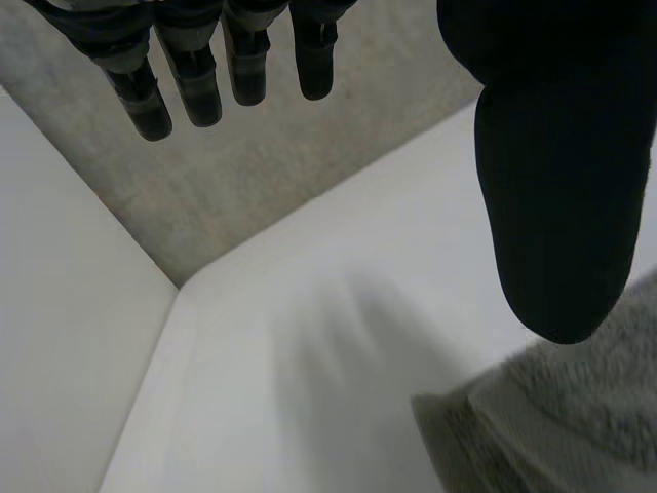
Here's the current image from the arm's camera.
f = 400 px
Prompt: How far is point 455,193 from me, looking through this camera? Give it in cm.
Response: 37 cm

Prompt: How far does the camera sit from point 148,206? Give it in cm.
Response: 56 cm

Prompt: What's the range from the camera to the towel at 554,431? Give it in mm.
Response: 153 mm

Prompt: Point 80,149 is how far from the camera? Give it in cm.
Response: 52 cm

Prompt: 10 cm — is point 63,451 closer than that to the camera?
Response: no

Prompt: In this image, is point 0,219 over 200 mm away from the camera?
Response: yes

